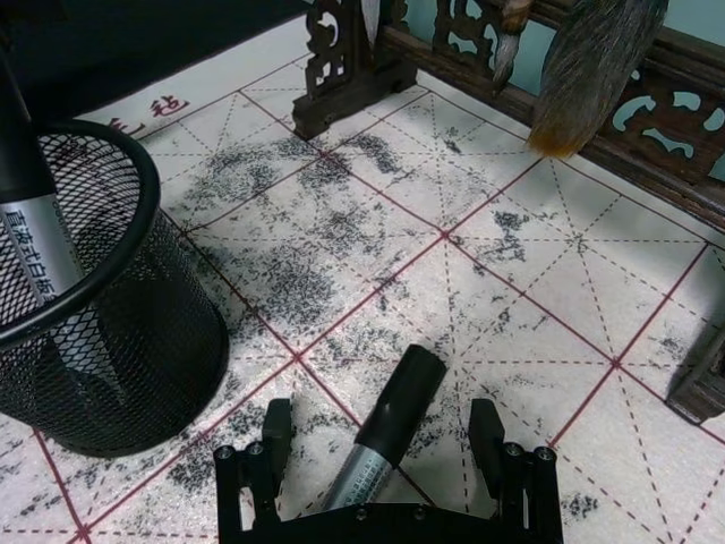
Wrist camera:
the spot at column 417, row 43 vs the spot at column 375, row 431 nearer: The spot at column 375, row 431.
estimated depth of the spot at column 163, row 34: 37.8 cm.
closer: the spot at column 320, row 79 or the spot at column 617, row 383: The spot at column 617, row 383.
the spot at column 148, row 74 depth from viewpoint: 34.2 cm.
